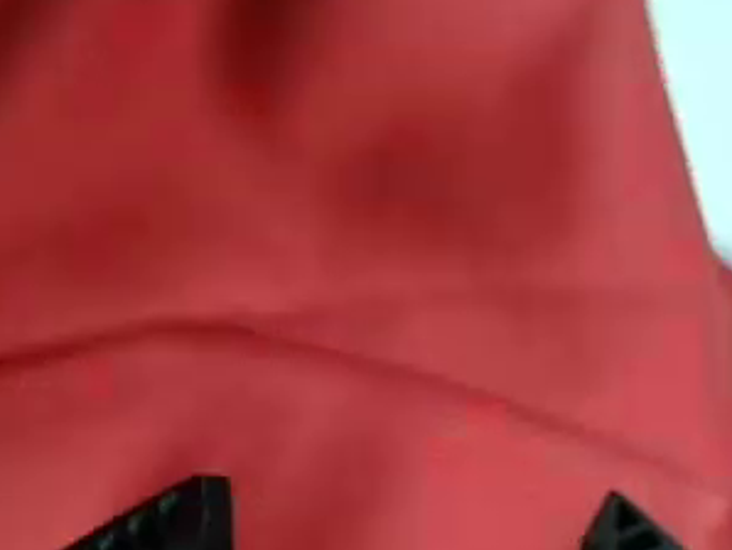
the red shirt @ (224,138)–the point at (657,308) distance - 7.6 cm
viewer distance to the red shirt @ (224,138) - 17.4 cm
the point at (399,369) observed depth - 18.0 cm
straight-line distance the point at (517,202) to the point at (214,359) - 5.5 cm
